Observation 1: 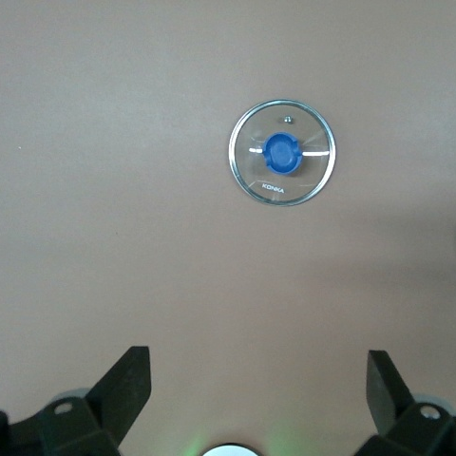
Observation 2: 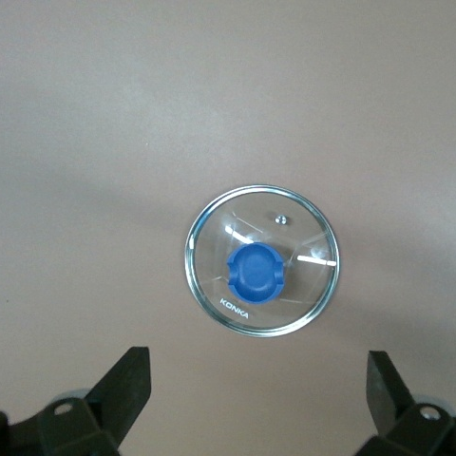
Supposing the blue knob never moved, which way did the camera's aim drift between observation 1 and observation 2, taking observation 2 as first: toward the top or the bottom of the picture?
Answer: the bottom
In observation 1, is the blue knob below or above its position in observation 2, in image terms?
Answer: above
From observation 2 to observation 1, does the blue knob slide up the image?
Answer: yes
